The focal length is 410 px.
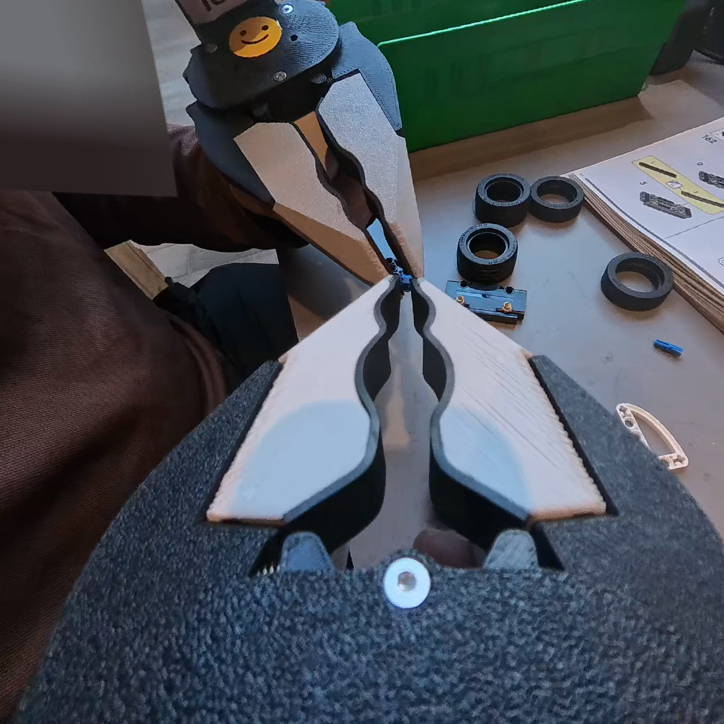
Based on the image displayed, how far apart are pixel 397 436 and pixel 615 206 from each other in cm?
24.0

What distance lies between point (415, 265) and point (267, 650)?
12.8cm

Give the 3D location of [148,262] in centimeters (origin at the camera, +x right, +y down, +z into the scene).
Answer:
(-48.2, -24.3, 99.5)

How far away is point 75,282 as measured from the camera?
269 millimetres

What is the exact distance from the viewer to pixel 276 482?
0.239 feet

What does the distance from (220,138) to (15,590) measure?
206mm

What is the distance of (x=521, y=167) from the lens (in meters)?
0.338

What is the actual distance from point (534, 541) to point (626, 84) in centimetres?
47.4

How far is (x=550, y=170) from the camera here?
0.329 meters

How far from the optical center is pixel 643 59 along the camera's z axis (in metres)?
0.323

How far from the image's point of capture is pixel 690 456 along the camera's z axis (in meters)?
0.206

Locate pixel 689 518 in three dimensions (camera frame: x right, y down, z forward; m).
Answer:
(0.052, 0.024, 0.060)

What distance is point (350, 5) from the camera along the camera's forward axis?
0.412 m

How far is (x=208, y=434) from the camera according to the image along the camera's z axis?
0.083 m

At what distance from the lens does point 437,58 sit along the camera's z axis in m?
0.294

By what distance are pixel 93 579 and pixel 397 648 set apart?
0.043 meters

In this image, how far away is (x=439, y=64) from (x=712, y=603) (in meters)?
0.370

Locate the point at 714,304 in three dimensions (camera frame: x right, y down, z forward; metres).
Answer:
(0.226, -0.038, 0.230)
